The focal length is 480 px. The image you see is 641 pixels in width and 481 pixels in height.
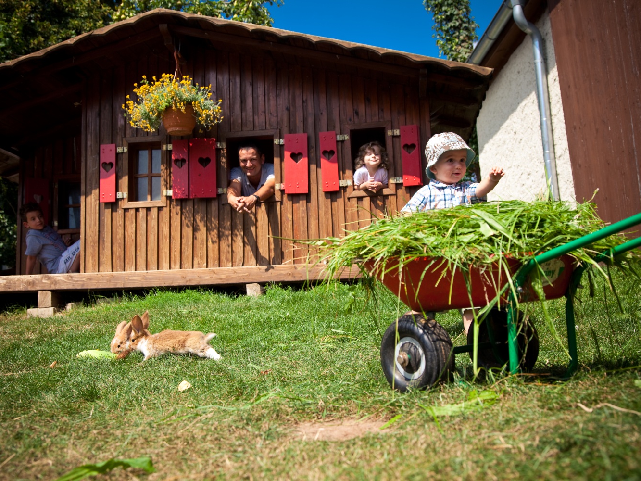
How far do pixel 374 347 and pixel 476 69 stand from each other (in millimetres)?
3942

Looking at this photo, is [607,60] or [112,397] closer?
[112,397]

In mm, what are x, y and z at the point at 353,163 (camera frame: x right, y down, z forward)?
(507, -1194, 7505)

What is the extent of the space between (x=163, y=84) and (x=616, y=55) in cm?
573

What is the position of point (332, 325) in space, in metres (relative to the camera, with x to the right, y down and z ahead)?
(0.10, 0.76, 4.28)

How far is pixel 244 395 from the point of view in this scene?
8.25 ft

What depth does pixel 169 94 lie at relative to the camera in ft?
20.1

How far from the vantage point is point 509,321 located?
211 centimetres

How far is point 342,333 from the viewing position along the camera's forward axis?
397 cm

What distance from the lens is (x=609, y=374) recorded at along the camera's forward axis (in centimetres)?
220

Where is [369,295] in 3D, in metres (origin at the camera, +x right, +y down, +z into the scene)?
(0.27, 0.30, 2.66)

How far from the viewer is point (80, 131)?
881 cm

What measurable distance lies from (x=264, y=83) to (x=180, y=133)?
4.77 feet

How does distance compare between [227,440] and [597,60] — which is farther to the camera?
[597,60]

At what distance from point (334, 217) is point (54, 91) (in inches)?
187

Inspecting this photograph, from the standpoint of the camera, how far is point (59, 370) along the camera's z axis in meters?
3.44

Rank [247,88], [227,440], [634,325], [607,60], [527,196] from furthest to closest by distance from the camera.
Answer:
1. [527,196]
2. [247,88]
3. [607,60]
4. [634,325]
5. [227,440]

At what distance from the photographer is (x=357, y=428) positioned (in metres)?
2.02

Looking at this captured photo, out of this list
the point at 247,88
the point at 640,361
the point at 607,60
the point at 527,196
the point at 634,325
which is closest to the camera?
the point at 640,361

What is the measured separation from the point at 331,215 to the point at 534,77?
423 cm

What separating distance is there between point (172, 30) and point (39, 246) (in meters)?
3.80

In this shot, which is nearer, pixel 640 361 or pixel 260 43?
pixel 640 361

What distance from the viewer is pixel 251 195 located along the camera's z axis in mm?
6291
